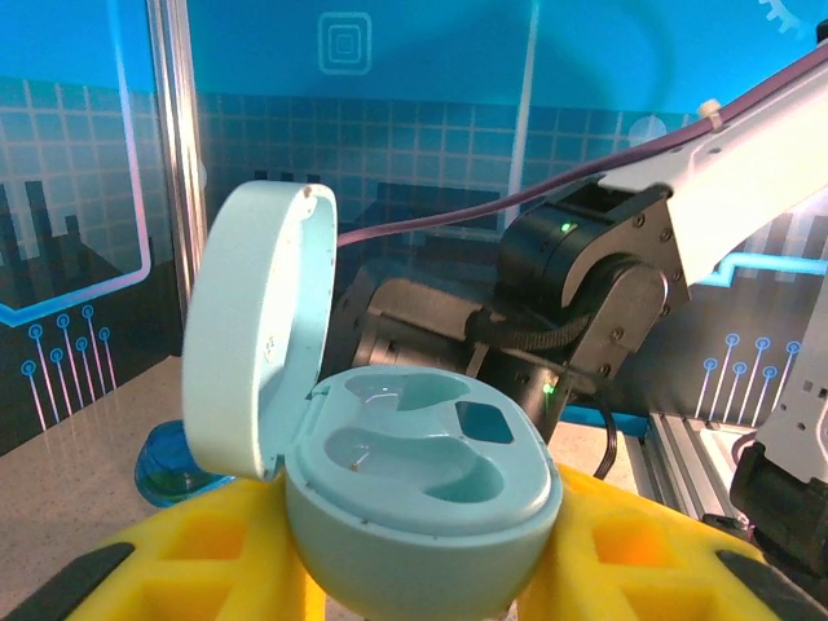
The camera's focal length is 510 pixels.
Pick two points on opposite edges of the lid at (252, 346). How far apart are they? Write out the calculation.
Physical size ≈ 4.3 cm
Endpoints: (233, 474), (278, 182)
Apparent size = √((278 − 233)² + (474 − 182)²) = 295 px
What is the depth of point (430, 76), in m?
0.65
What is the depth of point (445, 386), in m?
0.10
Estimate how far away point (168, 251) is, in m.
0.79
